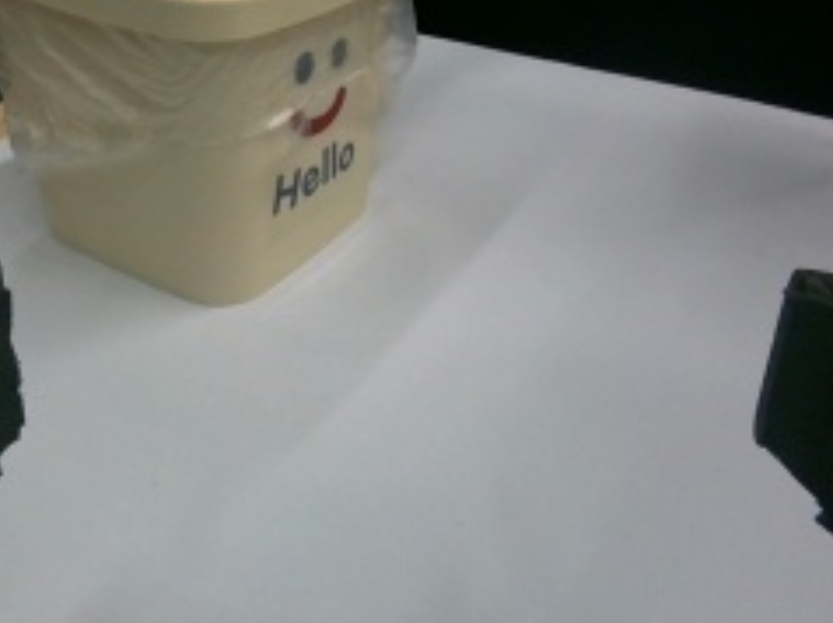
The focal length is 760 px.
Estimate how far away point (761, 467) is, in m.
0.287
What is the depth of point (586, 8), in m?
0.731
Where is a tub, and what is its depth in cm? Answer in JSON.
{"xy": [187, 197], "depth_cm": 33.3}
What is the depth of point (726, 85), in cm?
68.5
